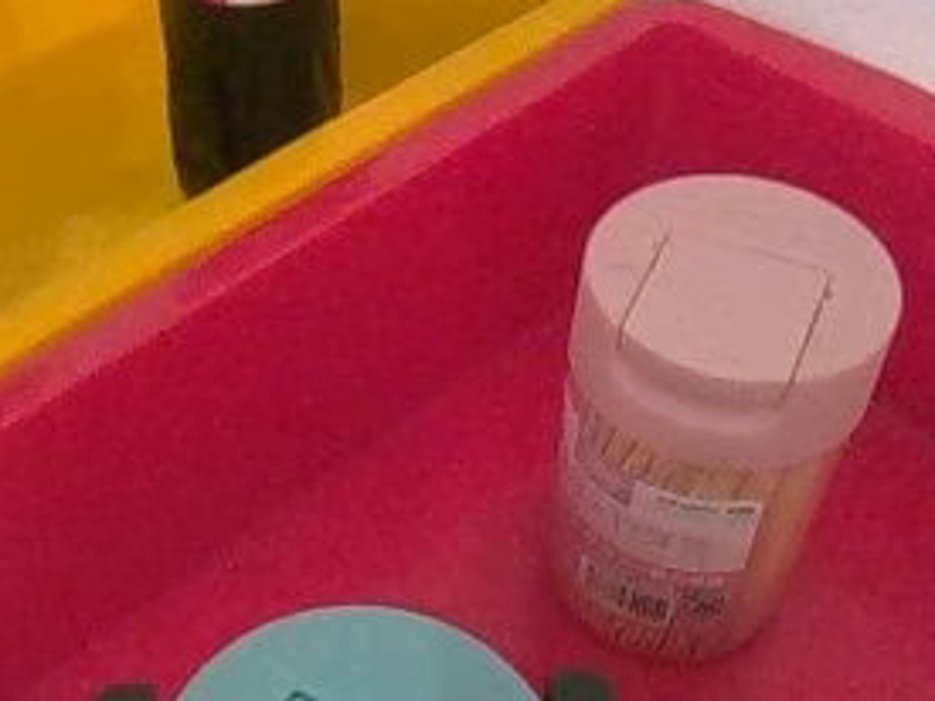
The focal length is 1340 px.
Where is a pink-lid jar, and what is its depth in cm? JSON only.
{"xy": [739, 304], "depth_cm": 20.6}
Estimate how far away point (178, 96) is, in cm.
31.9
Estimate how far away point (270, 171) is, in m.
0.252
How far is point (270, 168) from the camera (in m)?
0.253
